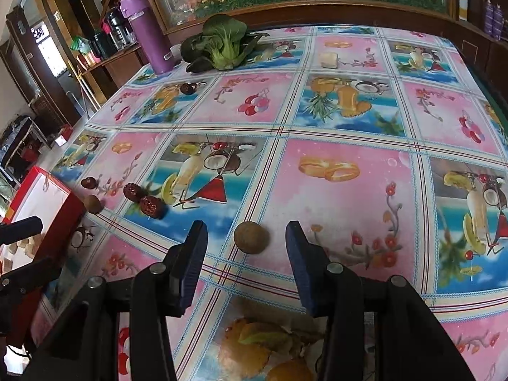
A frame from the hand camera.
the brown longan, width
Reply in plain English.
I'd estimate 0.027 m.
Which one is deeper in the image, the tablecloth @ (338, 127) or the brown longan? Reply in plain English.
Looks like the tablecloth.
